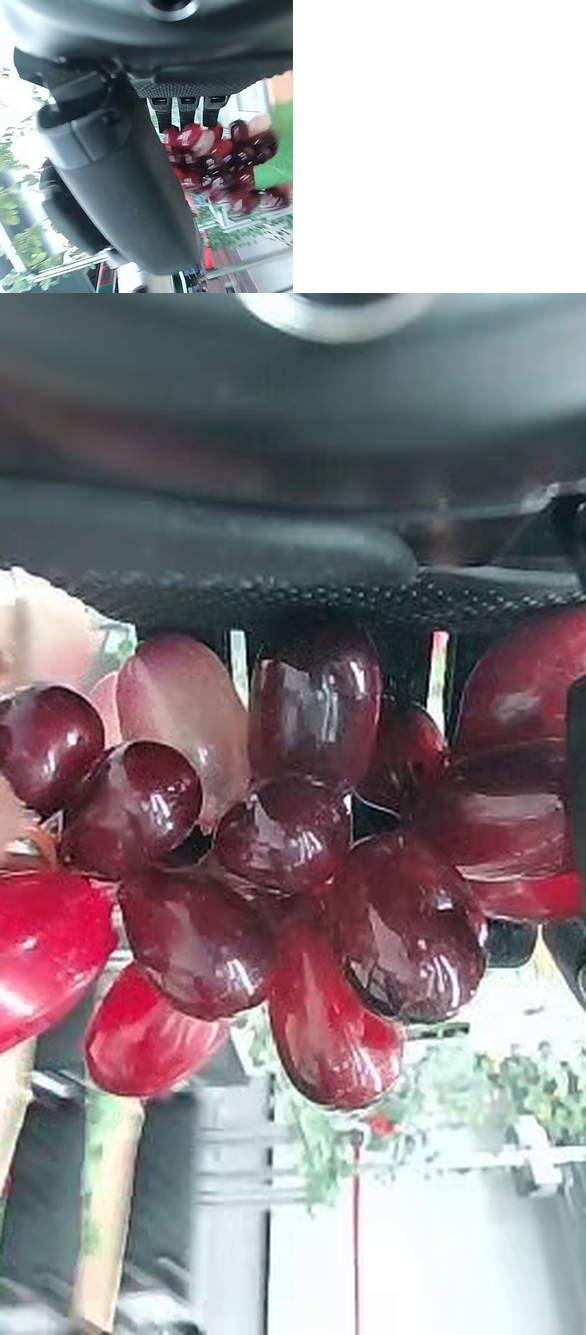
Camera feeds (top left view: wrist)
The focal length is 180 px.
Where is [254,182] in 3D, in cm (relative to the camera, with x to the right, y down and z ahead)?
(8.3, 2.8, 13.4)

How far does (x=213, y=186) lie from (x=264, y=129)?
0.207 feet

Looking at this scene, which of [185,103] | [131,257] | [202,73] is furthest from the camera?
[185,103]

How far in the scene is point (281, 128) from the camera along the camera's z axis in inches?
5.38

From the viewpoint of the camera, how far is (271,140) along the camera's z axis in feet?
0.44

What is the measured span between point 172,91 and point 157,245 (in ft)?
0.21

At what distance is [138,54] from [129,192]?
0.141 ft

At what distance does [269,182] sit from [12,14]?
16.3 cm

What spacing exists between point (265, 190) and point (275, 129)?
0.05m

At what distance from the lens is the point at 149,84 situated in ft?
0.21

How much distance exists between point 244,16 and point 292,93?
1.684ft

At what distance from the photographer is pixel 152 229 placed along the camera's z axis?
7.2cm

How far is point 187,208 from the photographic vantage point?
0.09 meters

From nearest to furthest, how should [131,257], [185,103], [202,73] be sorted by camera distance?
[202,73] < [131,257] < [185,103]

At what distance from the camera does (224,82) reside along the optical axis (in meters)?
0.06

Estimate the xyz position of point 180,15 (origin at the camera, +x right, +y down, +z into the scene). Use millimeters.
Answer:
(8, -32, 45)

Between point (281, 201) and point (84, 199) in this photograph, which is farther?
point (281, 201)

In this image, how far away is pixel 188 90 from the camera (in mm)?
70

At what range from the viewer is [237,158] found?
14.2cm

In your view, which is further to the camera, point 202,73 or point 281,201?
point 281,201

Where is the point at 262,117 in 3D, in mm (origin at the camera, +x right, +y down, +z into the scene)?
(100, -25, 151)

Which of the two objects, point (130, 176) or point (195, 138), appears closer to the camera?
point (130, 176)

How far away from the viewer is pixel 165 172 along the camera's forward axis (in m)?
0.07
